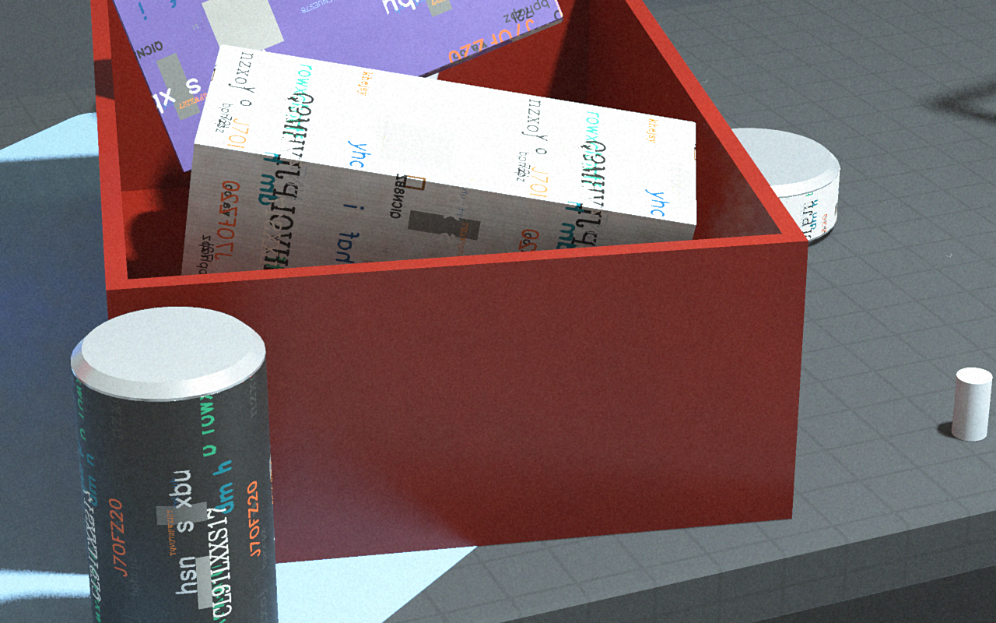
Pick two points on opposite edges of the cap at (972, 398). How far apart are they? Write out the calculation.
Real span ≈ 3.1 cm
Edge pixels: (968, 441), (975, 368)
Apparent span = √((975 - 968)² + (441 - 368)²) = 73 px
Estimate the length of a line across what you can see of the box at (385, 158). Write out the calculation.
Real span ≈ 19.5 cm
Edge pixels: (192, 160), (694, 155)
Apparent span = √((694 - 192)² + (160 - 155)²) = 502 px
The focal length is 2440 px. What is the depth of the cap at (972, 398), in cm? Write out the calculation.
Depth = focal length × real span / apparent span = 2440 × 3.1 / 73 = 103.6 cm
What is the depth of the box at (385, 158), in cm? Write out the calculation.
Depth = focal length × real span / apparent span = 2440 × 19.5 / 502 = 94.8 cm
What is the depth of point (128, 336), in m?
0.837
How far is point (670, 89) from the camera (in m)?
1.087
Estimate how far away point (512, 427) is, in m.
0.927
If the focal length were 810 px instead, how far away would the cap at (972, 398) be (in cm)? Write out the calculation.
Depth = focal length × real span / apparent span = 810 × 3.1 / 73 = 34.4 cm
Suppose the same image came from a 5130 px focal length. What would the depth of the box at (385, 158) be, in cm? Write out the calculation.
Depth = focal length × real span / apparent span = 5130 × 19.5 / 502 = 199.3 cm
